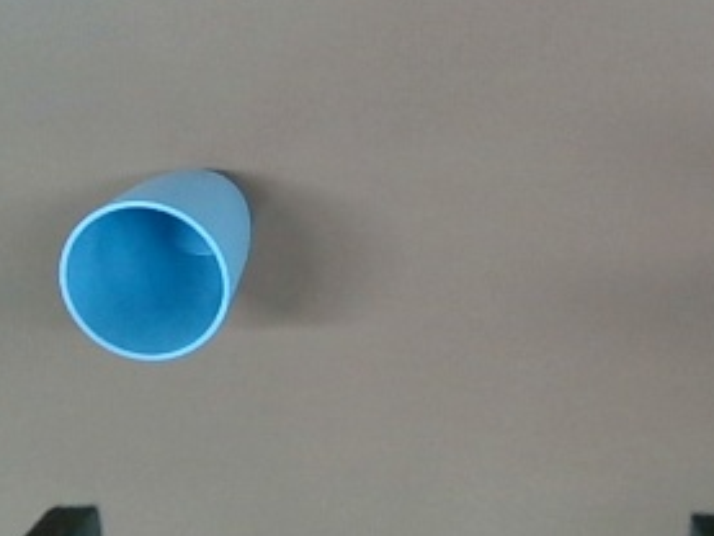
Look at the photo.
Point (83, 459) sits 25.0 in from the camera.
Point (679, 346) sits 22.5 in from the camera.
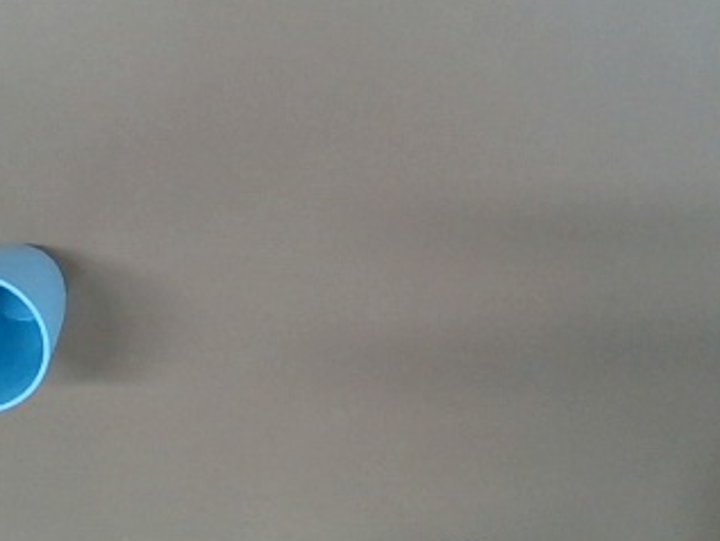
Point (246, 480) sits 23.5 in from the camera.
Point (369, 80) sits 20.9 in from the camera.
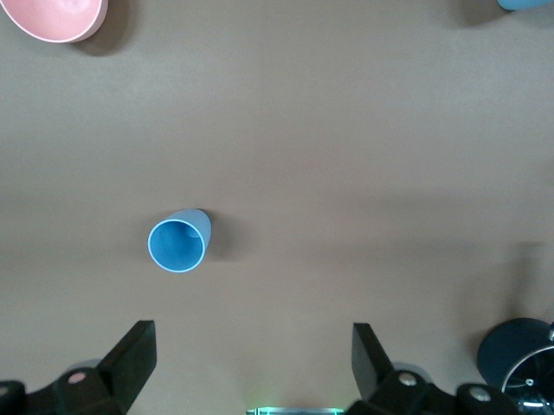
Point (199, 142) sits 20.7 in from the camera.
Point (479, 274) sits 23.1 in from the camera.
